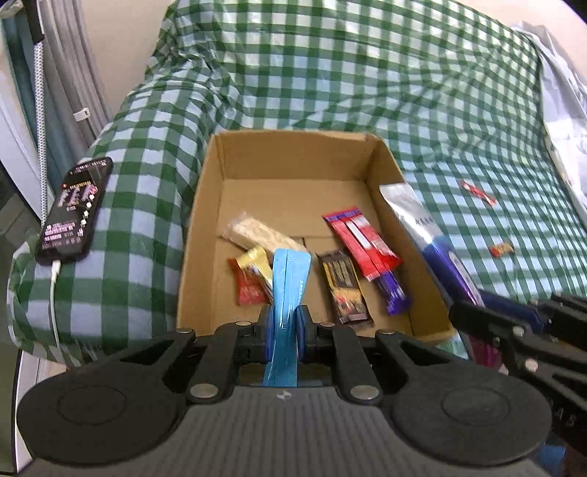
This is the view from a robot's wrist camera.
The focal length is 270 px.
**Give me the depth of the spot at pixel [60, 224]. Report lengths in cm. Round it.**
The camera is 23 cm from the spot at pixel [60, 224].

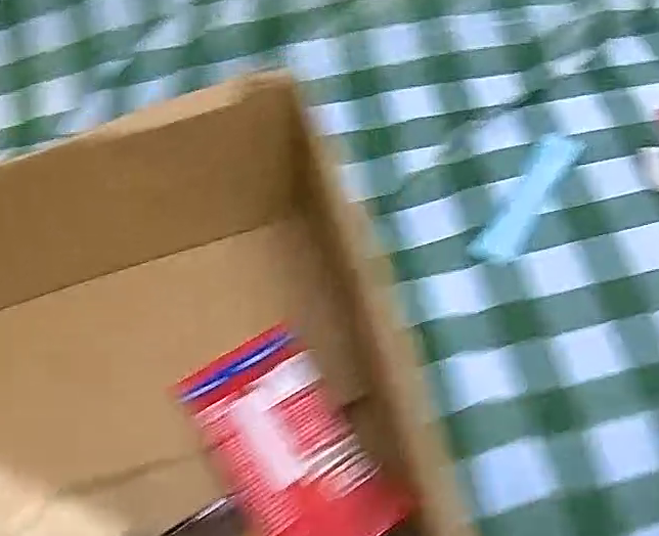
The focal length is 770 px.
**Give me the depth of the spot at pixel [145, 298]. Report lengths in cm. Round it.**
The camera is 43 cm from the spot at pixel [145, 298].

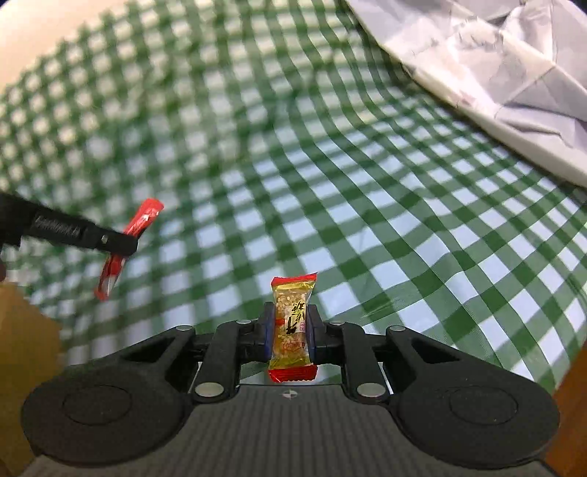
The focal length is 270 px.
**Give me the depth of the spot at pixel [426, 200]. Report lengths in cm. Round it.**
The camera is 33 cm from the spot at pixel [426, 200].

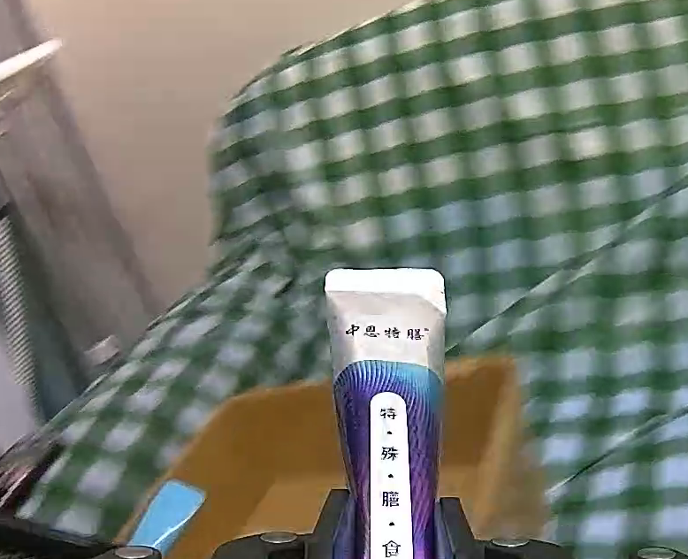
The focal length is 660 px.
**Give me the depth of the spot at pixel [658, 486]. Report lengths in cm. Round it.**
The camera is 47 cm from the spot at pixel [658, 486].

